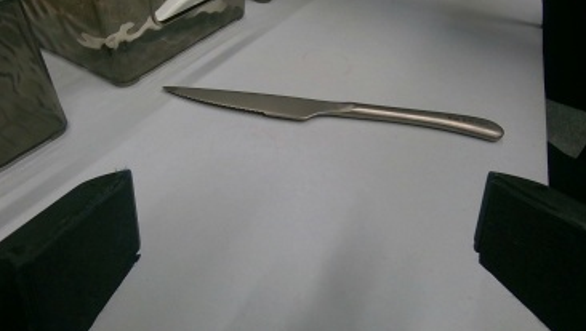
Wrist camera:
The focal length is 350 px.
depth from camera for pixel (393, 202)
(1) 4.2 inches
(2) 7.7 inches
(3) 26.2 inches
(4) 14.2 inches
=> 2
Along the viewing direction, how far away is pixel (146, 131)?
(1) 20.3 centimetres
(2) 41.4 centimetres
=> 1
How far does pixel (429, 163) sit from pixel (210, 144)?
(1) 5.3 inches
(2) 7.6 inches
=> 1
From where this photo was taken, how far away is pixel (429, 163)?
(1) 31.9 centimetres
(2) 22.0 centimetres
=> 2
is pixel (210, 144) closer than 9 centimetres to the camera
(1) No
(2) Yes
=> 1
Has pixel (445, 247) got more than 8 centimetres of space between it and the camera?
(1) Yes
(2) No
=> 1
